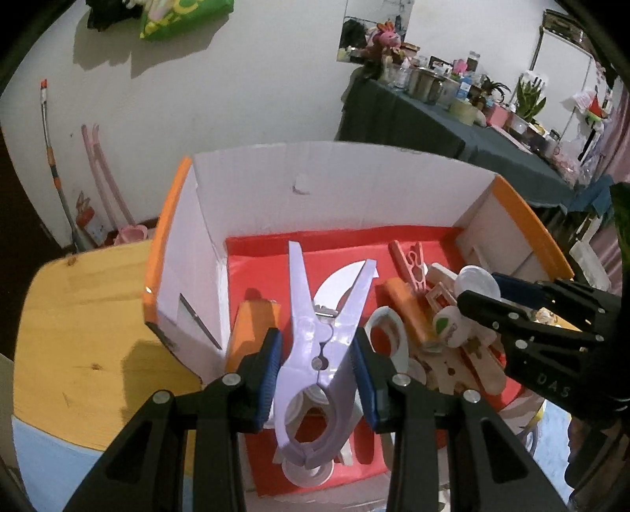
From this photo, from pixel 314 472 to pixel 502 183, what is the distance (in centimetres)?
29.1

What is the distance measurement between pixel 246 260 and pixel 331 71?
3.254 feet

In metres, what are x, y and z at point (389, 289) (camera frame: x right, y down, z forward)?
(0.062, 0.013, 0.197)

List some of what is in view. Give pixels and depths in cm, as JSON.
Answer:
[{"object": "lilac clip", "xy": [321, 335], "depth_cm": 11.0}]

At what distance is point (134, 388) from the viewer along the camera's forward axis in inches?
5.50

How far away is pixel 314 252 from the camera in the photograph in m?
0.225

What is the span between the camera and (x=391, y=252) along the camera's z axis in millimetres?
238

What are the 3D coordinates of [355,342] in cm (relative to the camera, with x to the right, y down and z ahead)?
(1.8, 3.1, 10.5)

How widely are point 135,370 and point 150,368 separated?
1.7 centimetres

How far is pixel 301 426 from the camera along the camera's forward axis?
138 millimetres

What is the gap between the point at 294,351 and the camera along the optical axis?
0.345ft

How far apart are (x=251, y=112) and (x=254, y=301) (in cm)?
97.5

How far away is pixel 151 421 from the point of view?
0.050 metres

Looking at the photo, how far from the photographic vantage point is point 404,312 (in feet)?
0.573

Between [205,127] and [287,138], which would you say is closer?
[205,127]

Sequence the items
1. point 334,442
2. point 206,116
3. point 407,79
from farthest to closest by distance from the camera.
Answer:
point 206,116 > point 407,79 > point 334,442

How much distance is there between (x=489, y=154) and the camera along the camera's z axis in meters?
0.447

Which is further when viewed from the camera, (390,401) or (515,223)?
(515,223)
